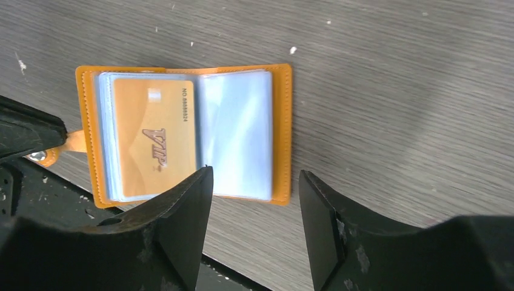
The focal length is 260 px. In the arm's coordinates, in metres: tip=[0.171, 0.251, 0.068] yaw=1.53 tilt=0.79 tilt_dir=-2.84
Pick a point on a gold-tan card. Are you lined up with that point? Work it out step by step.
Gold-tan card: at (154, 145)
Going straight down, the gripper lands at: (275, 160)
Error right in the picture: about -0.085 m
Error up in the picture: about 0.011 m
Picture right, in the arm's axes = (cos(yaw), sin(yaw)) = (cos(1.53), sin(1.53)) = (0.041, 0.999)
Picture up, in the arm's axes = (-sin(yaw), cos(yaw)) = (-0.999, 0.041)
Move = error right * picture right + error up * picture up = -0.085 * (0.041, 0.999) + 0.011 * (-0.999, 0.041) = (-0.014, -0.084) m
New position = tip + move = (0.171, 0.251) + (-0.014, -0.084) = (0.157, 0.167) m
Distance to move = sqrt((-0.014)^2 + (-0.084)^2) = 0.085 m
Lined up (within 0.02 m)? 0.085 >= 0.02, so no
